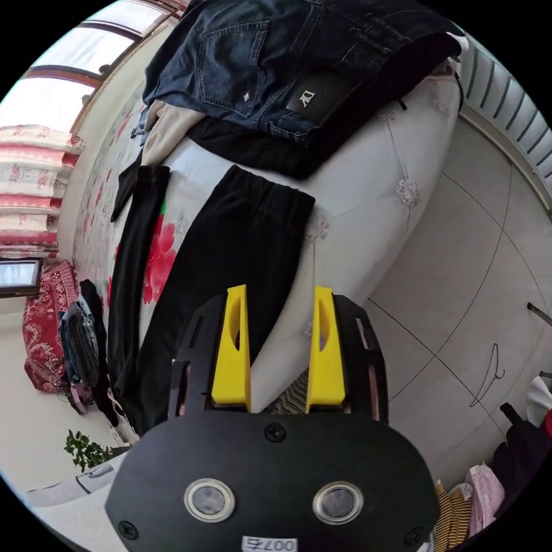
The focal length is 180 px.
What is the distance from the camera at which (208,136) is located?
0.406m

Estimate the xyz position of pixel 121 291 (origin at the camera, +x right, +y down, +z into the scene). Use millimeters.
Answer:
(-651, 54, 596)

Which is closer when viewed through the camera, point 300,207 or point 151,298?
point 300,207

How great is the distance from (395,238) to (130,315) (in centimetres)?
86.4

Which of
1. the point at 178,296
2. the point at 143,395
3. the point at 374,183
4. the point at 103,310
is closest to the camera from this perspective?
the point at 374,183

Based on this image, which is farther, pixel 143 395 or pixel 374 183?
pixel 143 395

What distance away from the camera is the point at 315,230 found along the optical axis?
11.54 inches

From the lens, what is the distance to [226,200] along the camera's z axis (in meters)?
0.357

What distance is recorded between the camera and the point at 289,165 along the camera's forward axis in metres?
0.302

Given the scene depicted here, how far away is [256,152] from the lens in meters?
0.334

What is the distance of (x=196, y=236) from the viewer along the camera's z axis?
1.280 feet

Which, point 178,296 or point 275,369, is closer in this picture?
point 275,369

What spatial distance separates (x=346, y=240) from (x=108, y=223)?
1.346 m

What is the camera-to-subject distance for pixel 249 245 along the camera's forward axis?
1.095 ft

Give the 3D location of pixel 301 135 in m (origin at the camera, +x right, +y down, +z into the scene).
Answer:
(0.047, -0.244, 0.263)

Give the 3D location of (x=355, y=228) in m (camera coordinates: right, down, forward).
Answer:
(0.124, -0.076, 0.268)

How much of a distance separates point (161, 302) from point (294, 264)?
1.370ft

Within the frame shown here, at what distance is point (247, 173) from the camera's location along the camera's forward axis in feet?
1.128

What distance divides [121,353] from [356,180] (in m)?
1.062

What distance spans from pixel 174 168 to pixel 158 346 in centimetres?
59.6

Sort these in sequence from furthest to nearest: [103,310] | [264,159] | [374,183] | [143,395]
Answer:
1. [103,310]
2. [143,395]
3. [264,159]
4. [374,183]

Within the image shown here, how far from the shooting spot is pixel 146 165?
509 mm

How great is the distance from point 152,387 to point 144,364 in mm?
99
